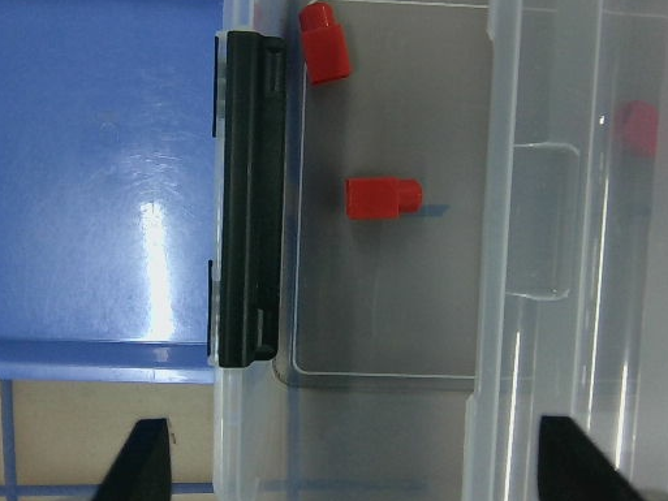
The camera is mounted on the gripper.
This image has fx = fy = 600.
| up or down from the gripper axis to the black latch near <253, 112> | up |
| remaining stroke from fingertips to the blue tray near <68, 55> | 33.4 cm |
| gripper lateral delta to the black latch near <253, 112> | left by 4.3 cm |
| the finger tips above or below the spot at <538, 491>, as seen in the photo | above |
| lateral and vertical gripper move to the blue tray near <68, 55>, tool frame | left by 20.5 cm, then up by 14.4 cm |
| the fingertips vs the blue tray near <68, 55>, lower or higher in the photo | lower |
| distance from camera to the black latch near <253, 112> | 31.7 cm |
